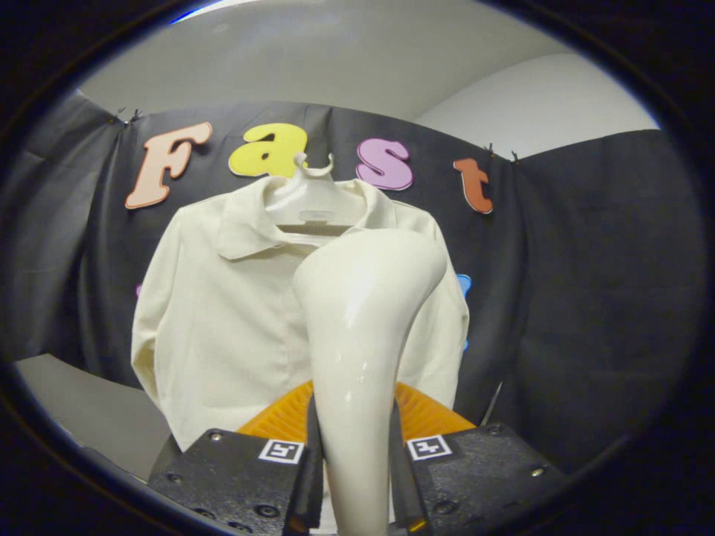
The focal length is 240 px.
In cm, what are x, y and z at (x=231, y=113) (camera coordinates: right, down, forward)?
(-42.4, -61.2, 58.0)

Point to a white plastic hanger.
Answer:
(313, 201)

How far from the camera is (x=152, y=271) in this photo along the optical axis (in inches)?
8.69

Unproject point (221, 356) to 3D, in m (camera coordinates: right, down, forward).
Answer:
(-0.148, 0.109, 0.219)

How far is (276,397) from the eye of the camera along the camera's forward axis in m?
0.224

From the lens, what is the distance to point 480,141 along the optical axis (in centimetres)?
124.8

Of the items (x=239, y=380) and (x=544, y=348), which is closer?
(x=239, y=380)

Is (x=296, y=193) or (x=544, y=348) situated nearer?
(x=296, y=193)

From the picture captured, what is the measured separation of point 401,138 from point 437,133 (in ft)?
0.728

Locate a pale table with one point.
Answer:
(90, 410)

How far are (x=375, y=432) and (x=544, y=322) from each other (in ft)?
3.304

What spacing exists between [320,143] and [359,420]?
2.583ft

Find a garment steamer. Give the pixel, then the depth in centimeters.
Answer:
[362,327], 10.7 centimeters

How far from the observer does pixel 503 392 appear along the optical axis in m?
0.785

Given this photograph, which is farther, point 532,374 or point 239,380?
point 532,374

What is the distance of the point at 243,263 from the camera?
251mm

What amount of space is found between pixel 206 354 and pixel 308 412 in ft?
0.625

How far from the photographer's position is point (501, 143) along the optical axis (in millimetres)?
1099

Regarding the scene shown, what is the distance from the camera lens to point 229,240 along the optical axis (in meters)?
0.248

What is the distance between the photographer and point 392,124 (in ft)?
2.561
